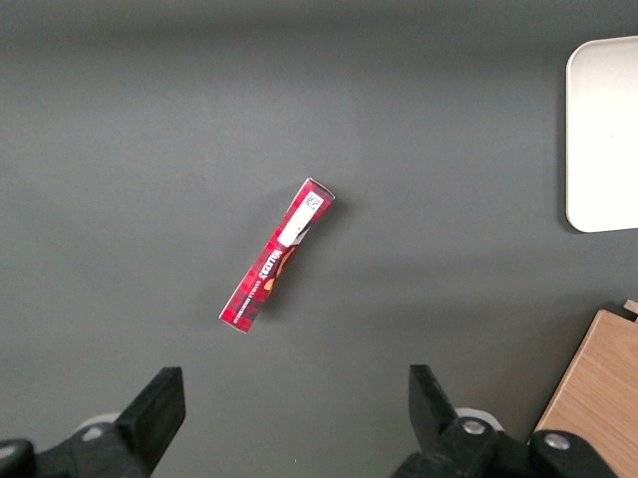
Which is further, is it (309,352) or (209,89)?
(309,352)

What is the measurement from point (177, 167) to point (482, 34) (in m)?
0.46

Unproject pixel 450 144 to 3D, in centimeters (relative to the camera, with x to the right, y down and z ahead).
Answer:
(17.9, -13.9, 54.0)

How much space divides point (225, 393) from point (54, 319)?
0.926 feet

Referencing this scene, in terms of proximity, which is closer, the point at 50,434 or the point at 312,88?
the point at 312,88

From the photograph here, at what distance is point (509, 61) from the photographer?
52.2 cm

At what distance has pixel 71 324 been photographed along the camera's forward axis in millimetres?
581

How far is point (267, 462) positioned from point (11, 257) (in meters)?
0.50

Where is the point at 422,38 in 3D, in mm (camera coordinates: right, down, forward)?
(134, -276, 515)

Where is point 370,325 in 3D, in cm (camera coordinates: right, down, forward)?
(7.4, 12.3, 58.8)

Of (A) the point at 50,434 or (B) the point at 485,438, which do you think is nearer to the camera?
(B) the point at 485,438

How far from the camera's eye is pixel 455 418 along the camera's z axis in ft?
0.34

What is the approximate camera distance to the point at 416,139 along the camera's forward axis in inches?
21.21

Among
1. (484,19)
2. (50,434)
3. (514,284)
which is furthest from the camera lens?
(50,434)

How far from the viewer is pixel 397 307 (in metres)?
0.58

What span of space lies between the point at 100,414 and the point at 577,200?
32.14 inches

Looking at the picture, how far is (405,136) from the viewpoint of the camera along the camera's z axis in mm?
538

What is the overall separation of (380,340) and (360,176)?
0.818 feet

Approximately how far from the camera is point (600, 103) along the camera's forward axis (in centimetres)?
53.3

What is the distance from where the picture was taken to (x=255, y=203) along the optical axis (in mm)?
553

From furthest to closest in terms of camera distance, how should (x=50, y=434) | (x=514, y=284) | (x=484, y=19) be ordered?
(x=50, y=434)
(x=514, y=284)
(x=484, y=19)

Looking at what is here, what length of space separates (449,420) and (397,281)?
0.48 meters

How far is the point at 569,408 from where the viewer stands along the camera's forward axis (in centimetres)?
55.5
